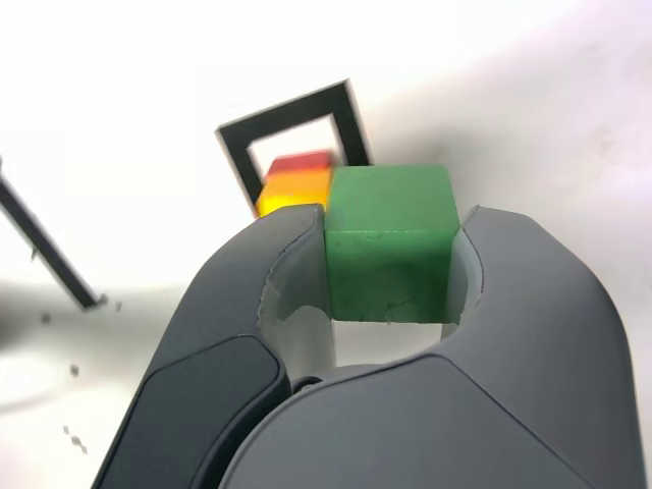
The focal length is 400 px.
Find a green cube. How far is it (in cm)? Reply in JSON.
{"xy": [392, 221], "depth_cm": 11.3}
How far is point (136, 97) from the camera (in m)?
0.27
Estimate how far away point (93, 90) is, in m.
0.27
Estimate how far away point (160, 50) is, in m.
0.26
